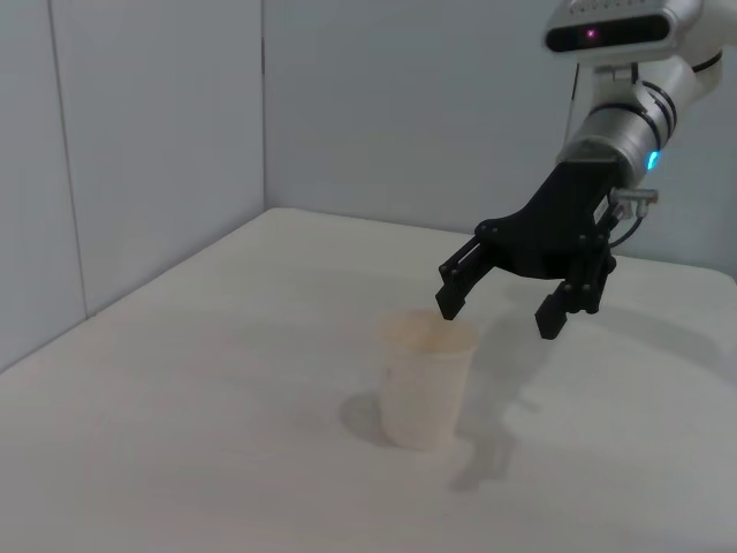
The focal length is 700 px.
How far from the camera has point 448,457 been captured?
48.9 cm

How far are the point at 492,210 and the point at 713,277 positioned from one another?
270 mm

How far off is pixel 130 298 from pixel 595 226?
17.88 inches

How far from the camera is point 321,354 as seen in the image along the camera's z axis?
0.611 metres

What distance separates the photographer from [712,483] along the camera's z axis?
48.3 centimetres

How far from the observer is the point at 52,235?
57.5 cm

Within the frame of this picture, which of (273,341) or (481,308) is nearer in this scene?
(273,341)

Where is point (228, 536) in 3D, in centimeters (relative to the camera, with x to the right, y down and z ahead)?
(-7.7, 14.9, 40.9)

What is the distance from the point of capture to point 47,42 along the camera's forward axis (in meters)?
0.533

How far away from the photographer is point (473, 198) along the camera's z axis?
35.16 inches

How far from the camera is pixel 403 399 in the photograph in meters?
0.476

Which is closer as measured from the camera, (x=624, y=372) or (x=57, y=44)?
(x=57, y=44)

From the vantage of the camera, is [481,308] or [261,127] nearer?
[481,308]

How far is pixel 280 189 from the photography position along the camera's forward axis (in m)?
0.961

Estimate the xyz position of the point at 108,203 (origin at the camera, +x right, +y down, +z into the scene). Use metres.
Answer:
(-0.227, -0.069, 0.637)

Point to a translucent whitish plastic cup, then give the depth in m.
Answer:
(424, 380), 0.463 m

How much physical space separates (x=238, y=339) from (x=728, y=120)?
0.591 m

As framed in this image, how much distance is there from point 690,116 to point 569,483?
0.510 meters
